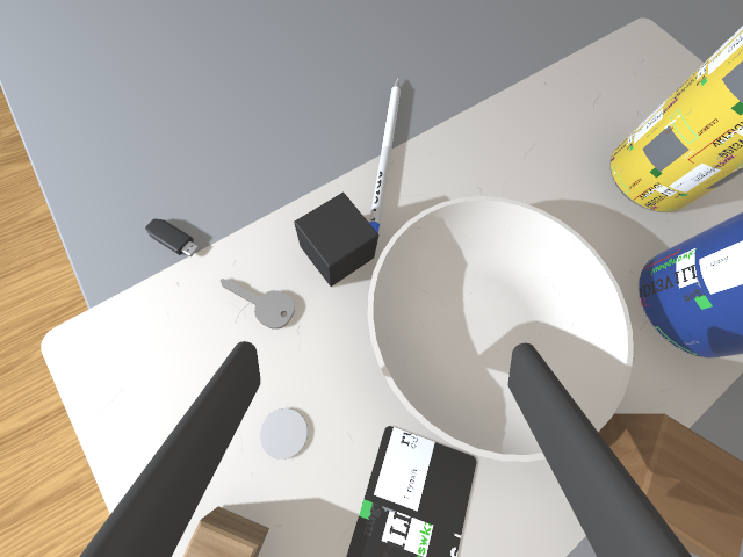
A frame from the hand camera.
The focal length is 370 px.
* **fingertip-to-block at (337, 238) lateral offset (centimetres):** left 2.6
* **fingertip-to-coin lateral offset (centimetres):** left 5.4
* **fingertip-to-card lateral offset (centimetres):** right 1.7
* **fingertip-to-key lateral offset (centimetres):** left 7.1
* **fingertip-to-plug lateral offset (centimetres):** left 13.3
